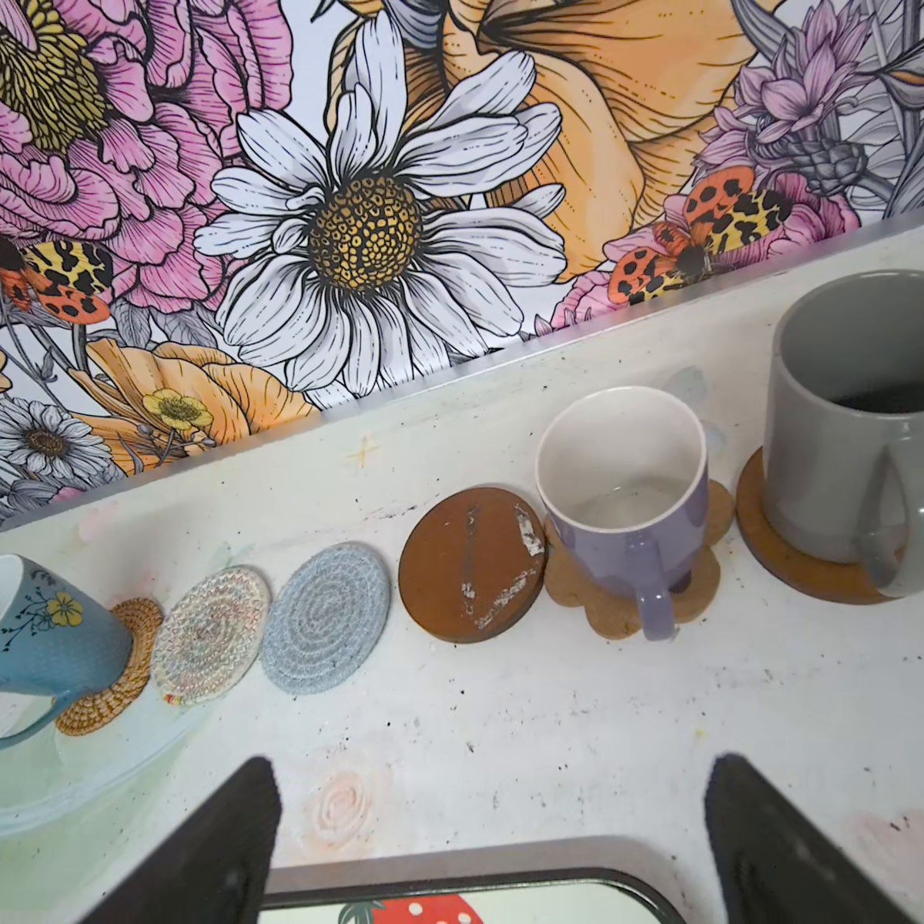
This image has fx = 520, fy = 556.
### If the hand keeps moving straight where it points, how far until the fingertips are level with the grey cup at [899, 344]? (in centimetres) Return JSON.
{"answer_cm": 18.0}

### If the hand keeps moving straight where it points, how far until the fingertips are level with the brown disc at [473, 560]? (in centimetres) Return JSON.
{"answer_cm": 23.9}

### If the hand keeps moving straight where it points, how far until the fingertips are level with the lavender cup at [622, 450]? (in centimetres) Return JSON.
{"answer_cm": 22.9}

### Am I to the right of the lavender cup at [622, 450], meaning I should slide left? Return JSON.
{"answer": false}

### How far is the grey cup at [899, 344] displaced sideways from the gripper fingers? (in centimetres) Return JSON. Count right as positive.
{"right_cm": 19.3}

